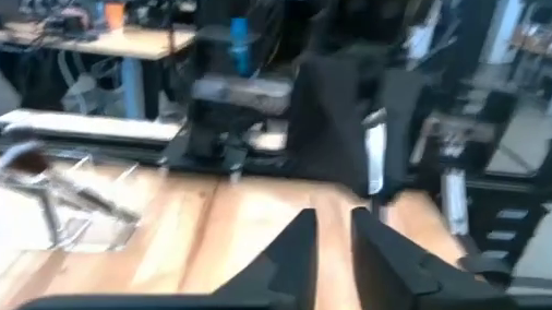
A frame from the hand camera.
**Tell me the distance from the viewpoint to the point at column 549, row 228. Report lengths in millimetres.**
roughly 1952 millimetres

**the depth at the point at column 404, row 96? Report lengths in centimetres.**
roughly 16.9 centimetres

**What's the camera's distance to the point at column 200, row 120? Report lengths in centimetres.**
roughly 53.5 centimetres

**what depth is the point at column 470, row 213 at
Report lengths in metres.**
roughly 0.563 metres

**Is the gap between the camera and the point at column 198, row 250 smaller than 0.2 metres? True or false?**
false

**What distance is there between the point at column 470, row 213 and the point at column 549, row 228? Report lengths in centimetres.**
roughly 193.2 centimetres

